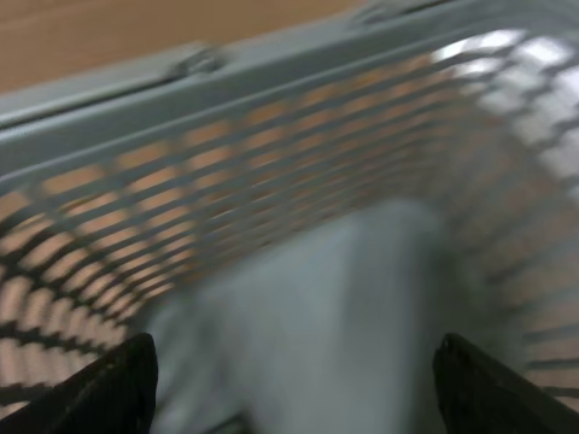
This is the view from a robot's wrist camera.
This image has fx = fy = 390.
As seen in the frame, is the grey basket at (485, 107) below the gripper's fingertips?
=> No.
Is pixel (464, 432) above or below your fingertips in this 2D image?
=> Pixel (464, 432) appears below the fingertips in the 2D image.
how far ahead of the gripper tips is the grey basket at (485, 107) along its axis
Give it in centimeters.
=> 26.2 cm forward.
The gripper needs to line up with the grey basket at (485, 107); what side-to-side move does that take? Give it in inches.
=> Should be 6.3 in to the right.
